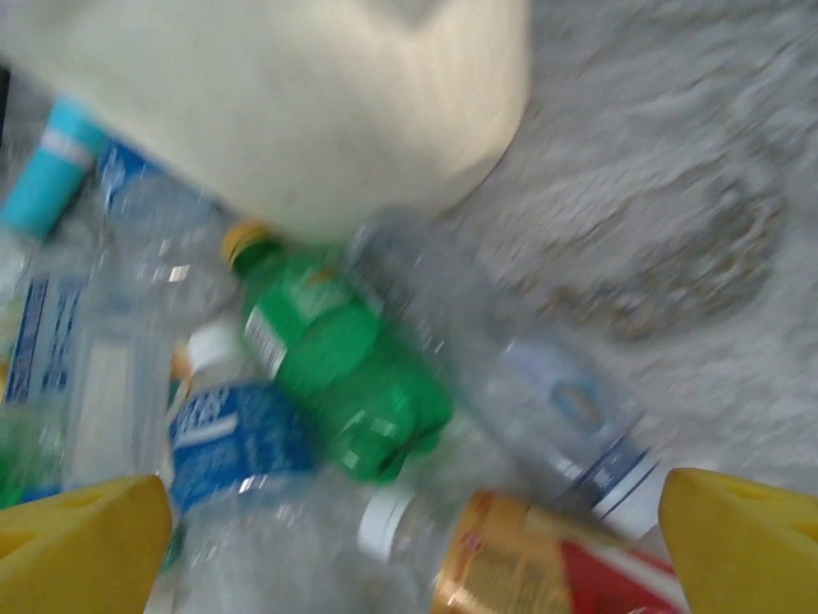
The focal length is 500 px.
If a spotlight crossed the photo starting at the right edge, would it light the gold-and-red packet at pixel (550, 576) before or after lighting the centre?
Before
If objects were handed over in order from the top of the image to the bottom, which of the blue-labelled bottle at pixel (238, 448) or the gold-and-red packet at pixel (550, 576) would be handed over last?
The gold-and-red packet
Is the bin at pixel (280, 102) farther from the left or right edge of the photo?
Right
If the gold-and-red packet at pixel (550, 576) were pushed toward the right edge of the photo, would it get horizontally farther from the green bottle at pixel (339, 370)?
Yes
